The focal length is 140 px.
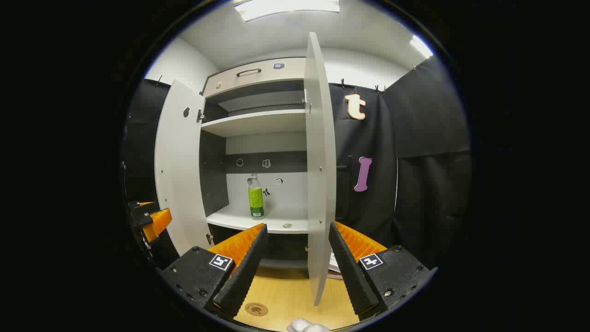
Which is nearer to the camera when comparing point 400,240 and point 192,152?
point 192,152

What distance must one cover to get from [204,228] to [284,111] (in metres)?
0.621

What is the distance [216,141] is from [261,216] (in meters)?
0.475

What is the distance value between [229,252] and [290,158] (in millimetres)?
647

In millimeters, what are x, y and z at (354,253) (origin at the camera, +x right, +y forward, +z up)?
(45, 83, -66)

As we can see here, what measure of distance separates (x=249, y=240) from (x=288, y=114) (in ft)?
1.437

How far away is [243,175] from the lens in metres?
0.724

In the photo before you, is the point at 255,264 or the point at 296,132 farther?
the point at 296,132

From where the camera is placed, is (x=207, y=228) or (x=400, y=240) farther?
(x=400, y=240)

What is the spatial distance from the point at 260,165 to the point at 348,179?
2.086 ft

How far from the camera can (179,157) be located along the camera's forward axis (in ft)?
1.175

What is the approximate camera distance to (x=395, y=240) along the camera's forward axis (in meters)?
0.881

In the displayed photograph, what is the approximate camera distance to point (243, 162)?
0.715 metres

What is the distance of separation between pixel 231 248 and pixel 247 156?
680mm

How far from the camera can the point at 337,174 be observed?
0.964m

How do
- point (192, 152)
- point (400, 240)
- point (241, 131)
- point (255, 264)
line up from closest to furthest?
point (255, 264)
point (192, 152)
point (241, 131)
point (400, 240)

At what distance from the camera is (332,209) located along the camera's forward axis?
0.593 ft

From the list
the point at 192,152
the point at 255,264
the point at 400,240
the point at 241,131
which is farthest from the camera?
the point at 400,240

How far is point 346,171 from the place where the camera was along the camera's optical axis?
0.966 m

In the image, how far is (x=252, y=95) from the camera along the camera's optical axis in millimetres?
525

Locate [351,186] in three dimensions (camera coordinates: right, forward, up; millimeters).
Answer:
(419, 984, -84)

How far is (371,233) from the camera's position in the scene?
102.4 cm

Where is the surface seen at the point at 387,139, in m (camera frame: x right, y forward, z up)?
(0.784, 0.935, 0.366)
